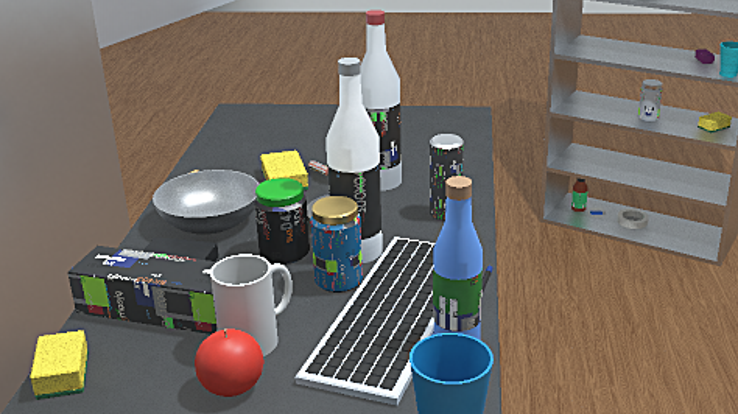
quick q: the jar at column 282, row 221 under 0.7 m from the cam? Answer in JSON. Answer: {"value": false}
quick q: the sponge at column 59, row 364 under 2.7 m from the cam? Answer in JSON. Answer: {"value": true}
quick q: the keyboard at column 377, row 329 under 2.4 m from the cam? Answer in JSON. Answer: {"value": true}
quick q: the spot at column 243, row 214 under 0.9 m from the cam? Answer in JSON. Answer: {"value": false}
